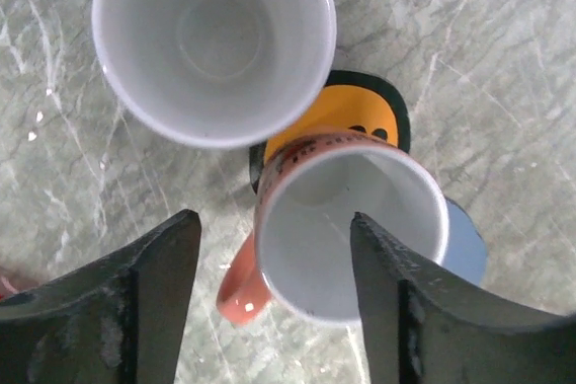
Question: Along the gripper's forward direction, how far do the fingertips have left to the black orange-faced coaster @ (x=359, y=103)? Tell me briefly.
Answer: 0.089 m in the pointing direction.

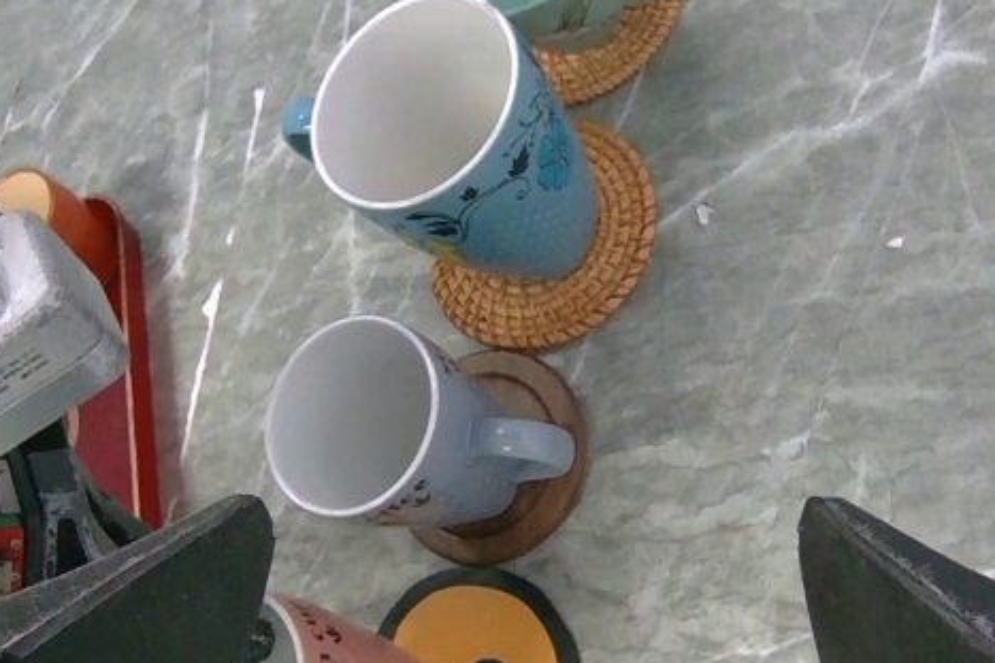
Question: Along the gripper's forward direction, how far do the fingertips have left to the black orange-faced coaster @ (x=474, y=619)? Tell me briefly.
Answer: 0.089 m in the pointing direction.

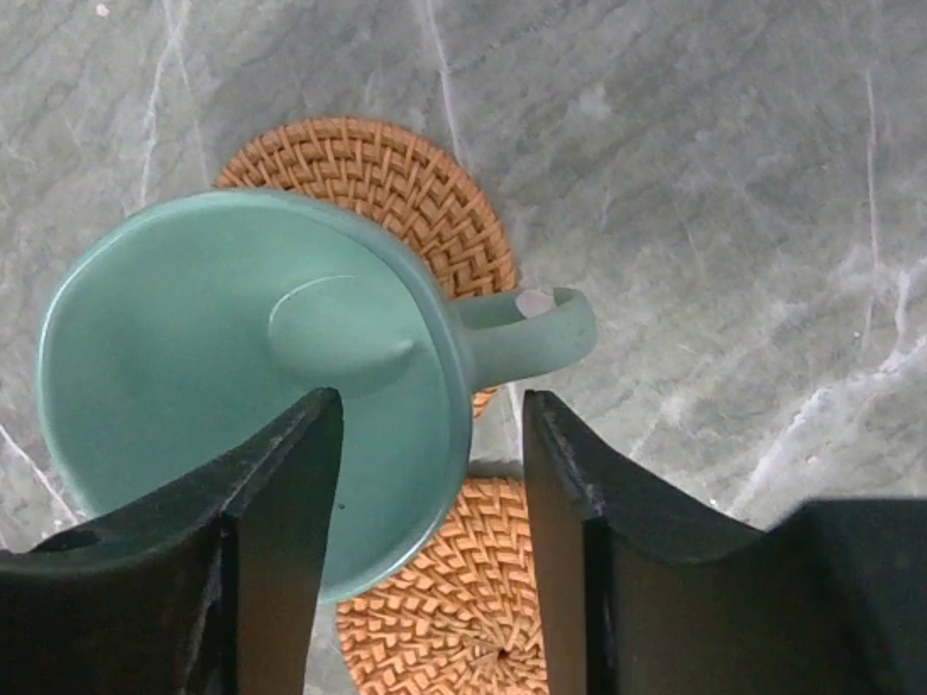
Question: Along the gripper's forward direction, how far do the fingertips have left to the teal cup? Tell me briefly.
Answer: 0.039 m in the pointing direction.

